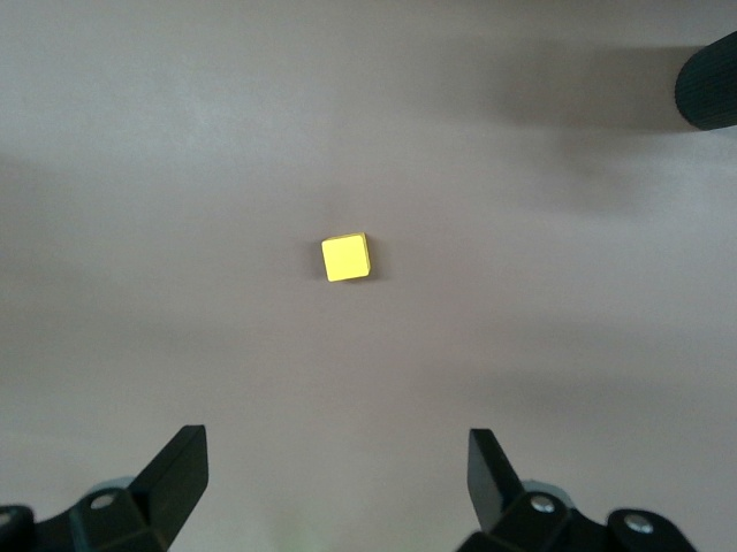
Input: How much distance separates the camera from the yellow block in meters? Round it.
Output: I'd estimate 0.53 m.
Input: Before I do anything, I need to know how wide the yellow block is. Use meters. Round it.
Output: Roughly 0.05 m.
